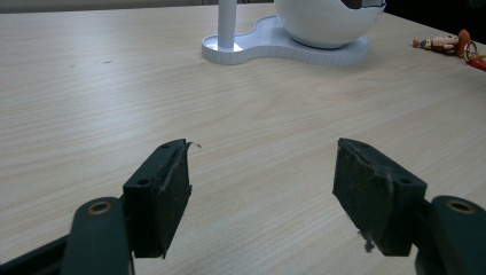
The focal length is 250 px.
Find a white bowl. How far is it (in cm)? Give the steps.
Pixel: (322, 24)
Endpoints: (282, 24), (373, 24)
Size in pixels = 373 - 282 = 91 px
True size ≈ 10.7 cm
Depth = focal length × true size / size in pixels = 250 × 10.7 / 91 = 29.4 cm
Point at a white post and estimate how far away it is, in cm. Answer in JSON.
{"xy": [227, 16], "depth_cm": 27.6}
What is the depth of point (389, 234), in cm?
7.0
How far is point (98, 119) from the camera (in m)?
0.193
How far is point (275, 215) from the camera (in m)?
0.145
